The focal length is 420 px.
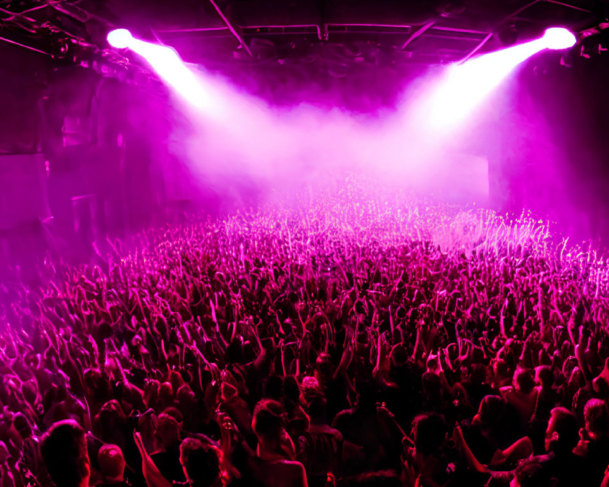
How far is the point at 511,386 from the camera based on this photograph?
7.24 feet

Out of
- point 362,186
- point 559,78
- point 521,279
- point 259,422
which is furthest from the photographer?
point 362,186

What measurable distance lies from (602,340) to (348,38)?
15.0 ft

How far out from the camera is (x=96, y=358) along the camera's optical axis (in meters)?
2.96

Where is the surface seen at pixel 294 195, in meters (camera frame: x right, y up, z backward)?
(-0.21, 1.01, -8.89)

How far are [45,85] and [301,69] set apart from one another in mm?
3953

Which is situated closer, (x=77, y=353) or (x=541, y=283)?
(x=77, y=353)

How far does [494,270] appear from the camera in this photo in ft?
15.8

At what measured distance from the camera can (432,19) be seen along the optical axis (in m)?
4.77

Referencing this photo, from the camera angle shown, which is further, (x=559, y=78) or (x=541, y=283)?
(x=559, y=78)

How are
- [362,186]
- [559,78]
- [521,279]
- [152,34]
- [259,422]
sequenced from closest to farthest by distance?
[259,422] < [521,279] < [152,34] < [559,78] < [362,186]

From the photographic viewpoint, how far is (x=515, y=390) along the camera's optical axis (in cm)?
215

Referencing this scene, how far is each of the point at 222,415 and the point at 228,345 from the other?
810mm

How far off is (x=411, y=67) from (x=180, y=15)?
425cm

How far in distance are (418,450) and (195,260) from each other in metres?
4.71

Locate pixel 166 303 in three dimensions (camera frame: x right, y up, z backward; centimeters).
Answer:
(-111, -48, -341)

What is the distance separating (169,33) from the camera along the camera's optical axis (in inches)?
212

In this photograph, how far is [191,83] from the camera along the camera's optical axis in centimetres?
820

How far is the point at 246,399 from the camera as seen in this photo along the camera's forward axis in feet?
7.96

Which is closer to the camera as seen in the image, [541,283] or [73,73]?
[541,283]

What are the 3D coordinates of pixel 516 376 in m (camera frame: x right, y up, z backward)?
(1.09, -0.68, -2.15)

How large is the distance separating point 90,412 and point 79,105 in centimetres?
544

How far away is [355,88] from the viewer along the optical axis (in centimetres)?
818
